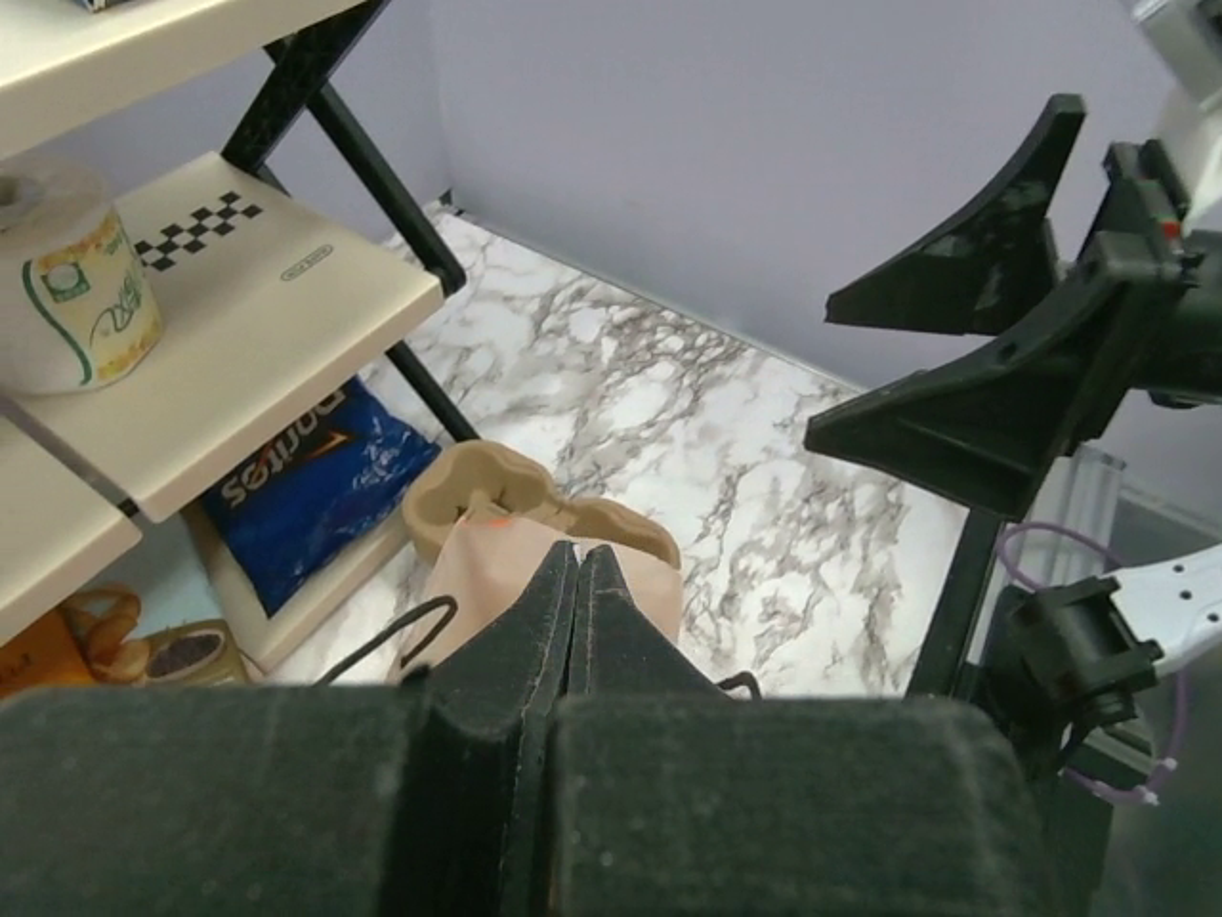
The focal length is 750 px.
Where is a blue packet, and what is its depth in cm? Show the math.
Location: (333, 476)
Edge pixels: (235, 557), (394, 418)
Size in the image = sqrt((394 - 235)**2 + (557 - 418)**2) = 211 px
Actual size ~ 16.5 cm
Depth = focal length * actual size / size in the image = 750 * 16.5 / 211 = 58.6 cm
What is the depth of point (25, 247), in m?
0.366
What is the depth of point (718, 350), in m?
0.812
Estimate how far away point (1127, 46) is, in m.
0.518
